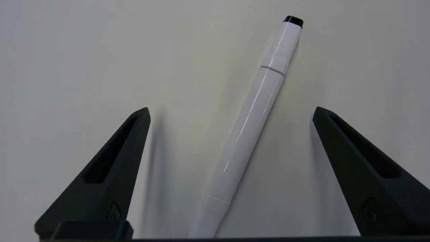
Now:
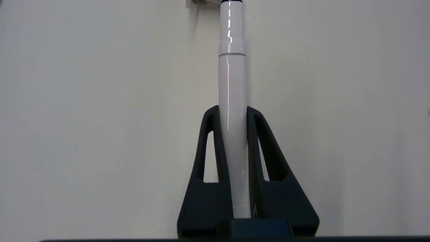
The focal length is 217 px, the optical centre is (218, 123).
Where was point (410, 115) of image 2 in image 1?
out of view
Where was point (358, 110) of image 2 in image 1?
out of view
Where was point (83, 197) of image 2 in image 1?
out of view
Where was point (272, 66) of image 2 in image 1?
out of view
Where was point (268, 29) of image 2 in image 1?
out of view
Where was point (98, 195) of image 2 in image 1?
out of view
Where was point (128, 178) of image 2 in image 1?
out of view
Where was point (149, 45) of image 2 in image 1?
out of view
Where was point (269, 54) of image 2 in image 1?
out of view
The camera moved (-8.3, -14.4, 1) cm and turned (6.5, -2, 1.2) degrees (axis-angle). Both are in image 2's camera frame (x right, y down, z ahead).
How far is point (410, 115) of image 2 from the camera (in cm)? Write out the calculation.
Match in image 1: out of view, so can't triangulate
Depth ~ 15.9 cm
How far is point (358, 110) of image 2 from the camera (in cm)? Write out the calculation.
Match in image 1: out of view, so can't triangulate
Depth ~ 16.4 cm
